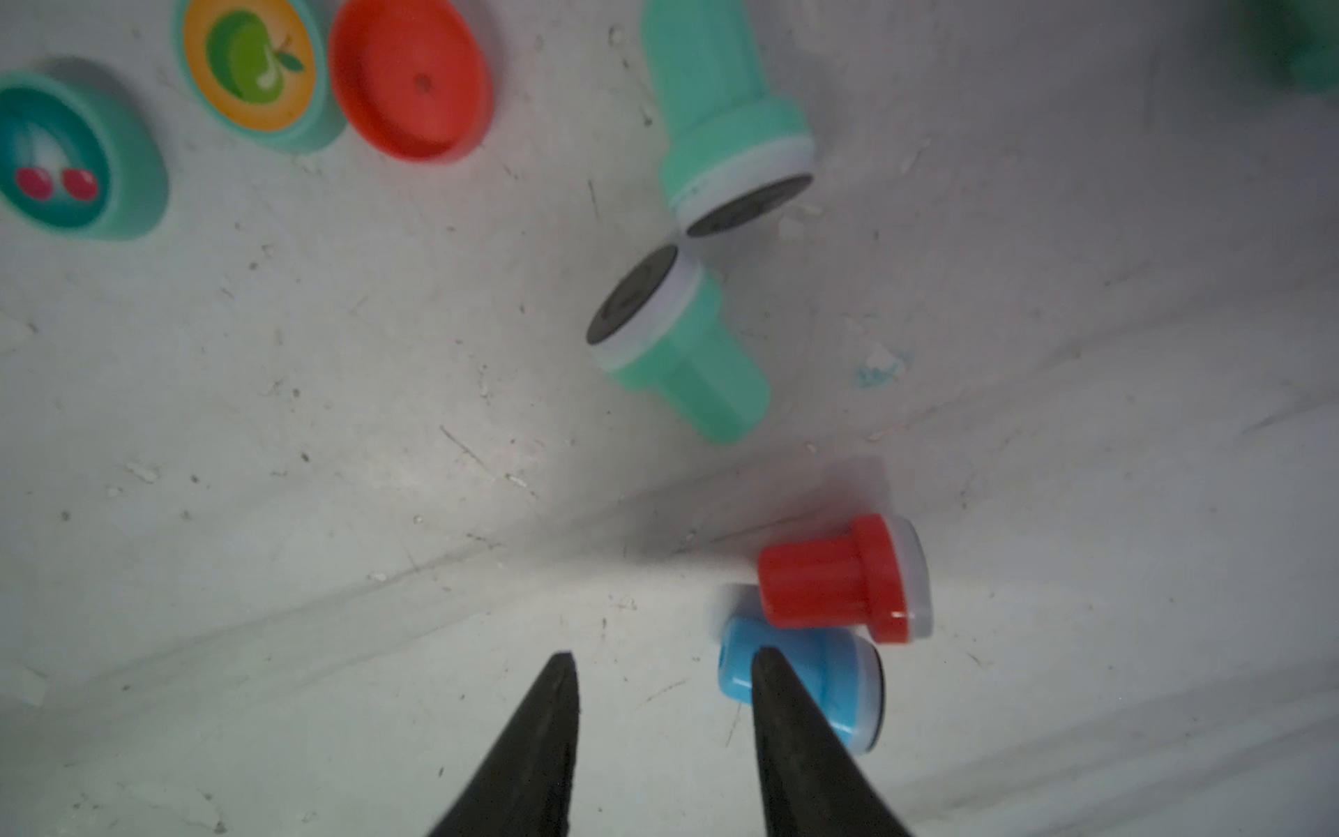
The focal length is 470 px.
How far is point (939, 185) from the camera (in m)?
0.097
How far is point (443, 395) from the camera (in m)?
0.107
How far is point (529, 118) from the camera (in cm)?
9.1
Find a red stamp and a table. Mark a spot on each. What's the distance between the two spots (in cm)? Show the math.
Red stamp: at (842, 579), depth ≈ 10.4 cm
Table: at (289, 506), depth ≈ 11.4 cm
Gap in the image plane ≈ 13.2 cm
Depth gap = 11.4 - 10.4 = 1.0 cm
Total distance = sqrt(gap in the image plane^2 + depth gap^2) = sqrt(13.2^2 + 1.0^2) = 13.2 cm
